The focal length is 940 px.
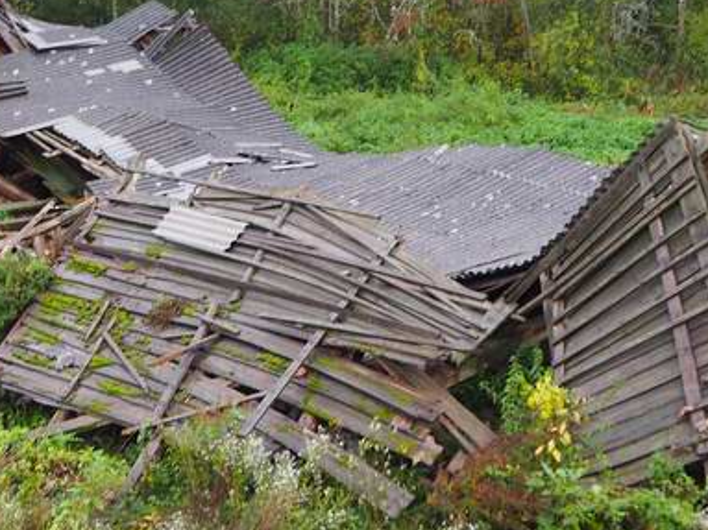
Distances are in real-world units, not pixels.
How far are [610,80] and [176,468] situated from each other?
51.3 ft

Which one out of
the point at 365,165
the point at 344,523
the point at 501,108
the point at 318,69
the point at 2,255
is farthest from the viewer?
the point at 318,69

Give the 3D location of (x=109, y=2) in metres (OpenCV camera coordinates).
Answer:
(-6.86, -7.37, 25.44)

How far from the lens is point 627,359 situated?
699 cm

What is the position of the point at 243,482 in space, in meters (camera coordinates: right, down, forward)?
(-0.82, 1.58, 6.89)

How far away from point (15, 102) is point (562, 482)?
920 centimetres

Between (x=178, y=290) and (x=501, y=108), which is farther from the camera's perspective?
(x=501, y=108)

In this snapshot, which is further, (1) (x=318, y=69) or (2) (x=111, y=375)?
(1) (x=318, y=69)

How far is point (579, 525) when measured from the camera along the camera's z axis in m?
6.13

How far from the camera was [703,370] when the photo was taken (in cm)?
644

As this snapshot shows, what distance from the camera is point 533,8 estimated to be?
71.3ft

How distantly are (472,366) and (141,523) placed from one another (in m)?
2.89

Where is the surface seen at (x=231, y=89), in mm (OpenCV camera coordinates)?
(-2008, -2885, 15123)

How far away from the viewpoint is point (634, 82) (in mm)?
20128

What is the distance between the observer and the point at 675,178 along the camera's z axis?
23.3ft

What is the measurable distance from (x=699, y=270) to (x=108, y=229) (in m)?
5.71

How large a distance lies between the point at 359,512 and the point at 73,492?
2.18m

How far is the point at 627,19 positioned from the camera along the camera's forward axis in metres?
20.9

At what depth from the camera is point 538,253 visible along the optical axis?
8.00 metres

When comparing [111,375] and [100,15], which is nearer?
[111,375]

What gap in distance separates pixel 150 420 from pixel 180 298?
1305 mm

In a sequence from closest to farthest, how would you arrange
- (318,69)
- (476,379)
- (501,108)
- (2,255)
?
(476,379), (2,255), (501,108), (318,69)

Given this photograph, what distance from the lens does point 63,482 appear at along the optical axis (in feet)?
24.2
